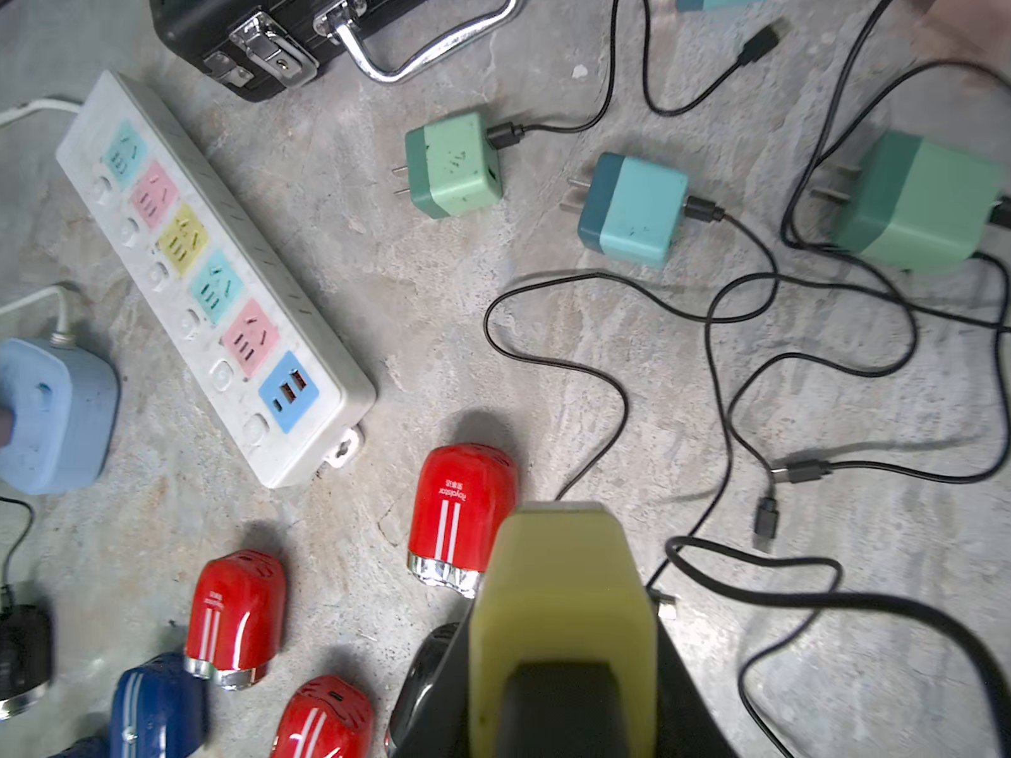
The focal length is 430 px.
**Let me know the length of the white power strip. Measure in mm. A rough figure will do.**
305 millimetres

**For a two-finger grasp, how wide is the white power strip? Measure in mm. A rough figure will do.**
84 millimetres

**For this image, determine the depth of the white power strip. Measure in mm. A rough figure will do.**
248 millimetres

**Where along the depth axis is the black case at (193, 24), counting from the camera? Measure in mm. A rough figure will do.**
239 millimetres

